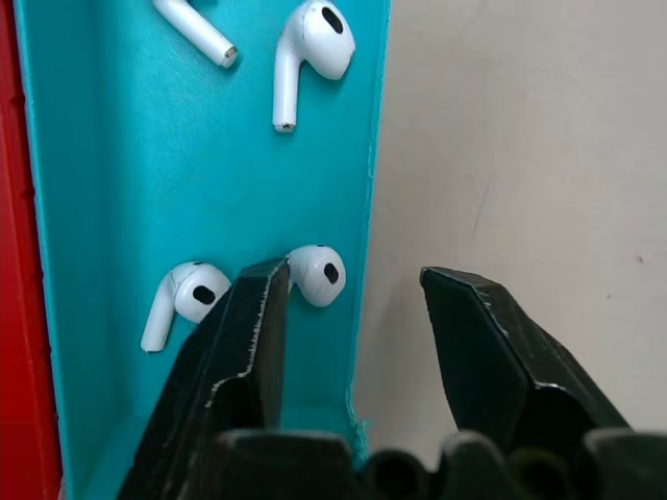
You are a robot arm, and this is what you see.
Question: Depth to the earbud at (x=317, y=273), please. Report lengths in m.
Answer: 0.112 m

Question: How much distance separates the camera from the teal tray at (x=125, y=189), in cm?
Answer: 10.8 cm

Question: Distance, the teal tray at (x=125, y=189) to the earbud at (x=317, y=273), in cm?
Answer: 5.5 cm

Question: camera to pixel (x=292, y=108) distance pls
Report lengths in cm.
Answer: 10.8 cm

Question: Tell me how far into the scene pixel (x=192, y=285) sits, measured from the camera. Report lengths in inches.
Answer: 4.3 in

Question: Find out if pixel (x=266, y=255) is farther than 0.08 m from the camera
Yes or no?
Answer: Yes

